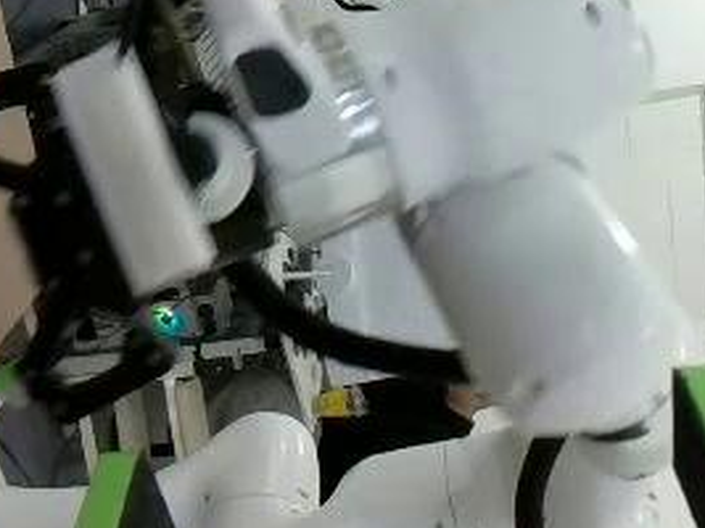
### Distance of point <516, 27> from camera < 30 inches? Yes or no?
Yes.

### Check whether the distance from the camera to point <265, 138> exceeds 9 inches. Yes or no?
Yes.

### How much farther from the camera is point <677, 175> than point <394, 297>? [inches]
69 inches.

### I want to know how far point <101, 521> is from the camera. [inches]
5 inches.

